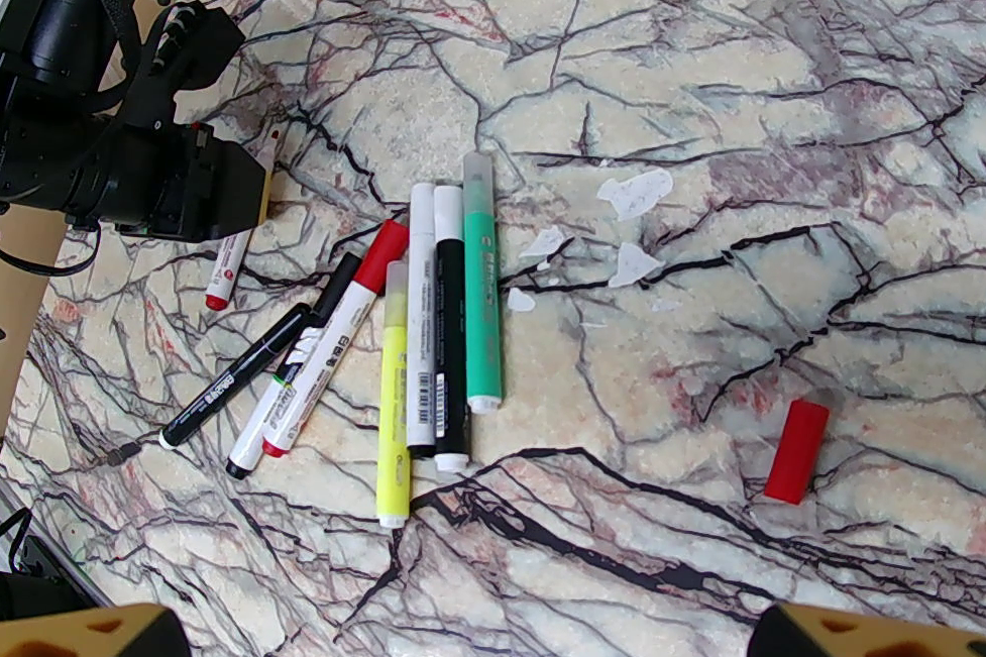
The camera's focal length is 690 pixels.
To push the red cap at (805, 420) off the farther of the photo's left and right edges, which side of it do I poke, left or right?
right

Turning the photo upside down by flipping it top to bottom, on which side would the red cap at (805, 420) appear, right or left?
right

